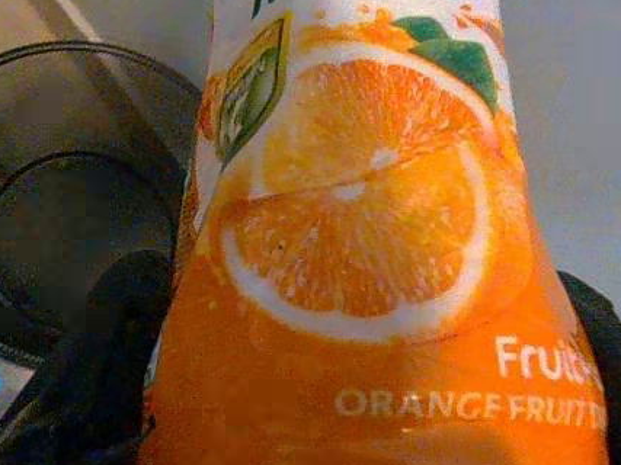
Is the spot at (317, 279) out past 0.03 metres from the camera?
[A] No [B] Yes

B

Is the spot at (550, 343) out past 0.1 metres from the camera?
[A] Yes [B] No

B

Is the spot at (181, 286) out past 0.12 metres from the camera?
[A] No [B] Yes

A

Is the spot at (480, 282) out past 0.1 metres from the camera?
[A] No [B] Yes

A

